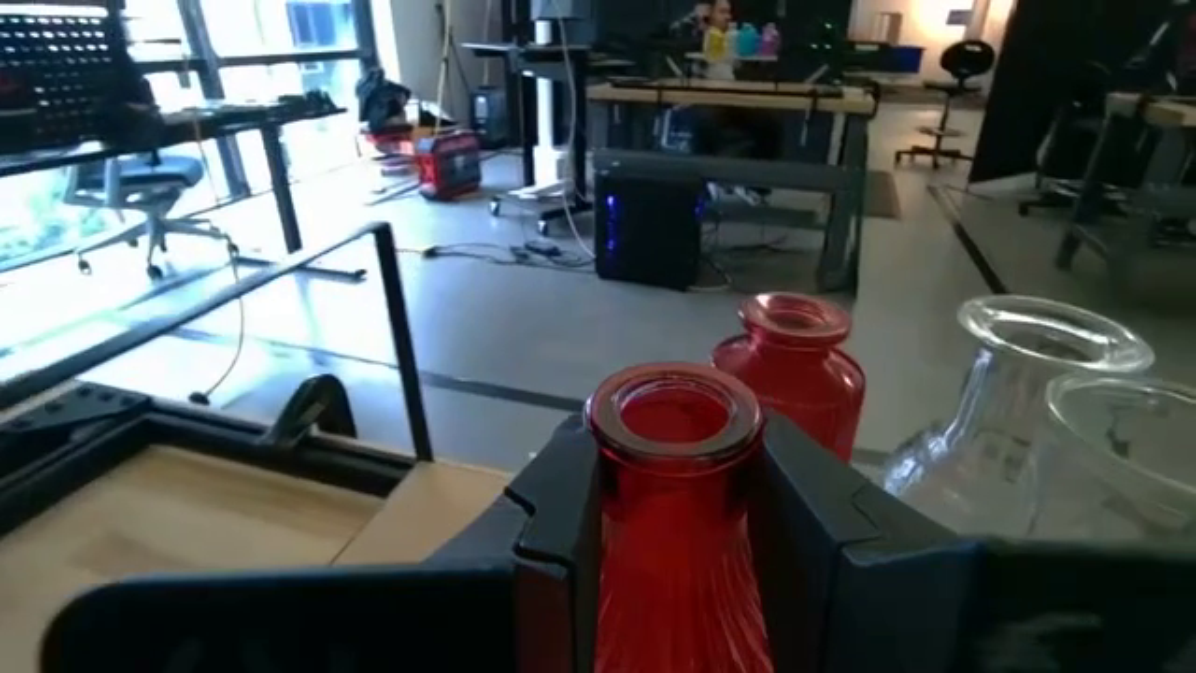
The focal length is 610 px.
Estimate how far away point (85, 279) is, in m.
2.84
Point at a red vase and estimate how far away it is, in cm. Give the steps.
Location: (804, 376)
Endpoints: (740, 313), (862, 399)
Size in the image = √((862 - 740)² + (399 - 313)²) = 149 px
Real size ≈ 4.7 cm
Depth = focal length · real size / size in the image = 610 · 4.7 / 149 = 19.2 cm
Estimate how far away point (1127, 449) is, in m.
0.13
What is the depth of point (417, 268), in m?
3.09
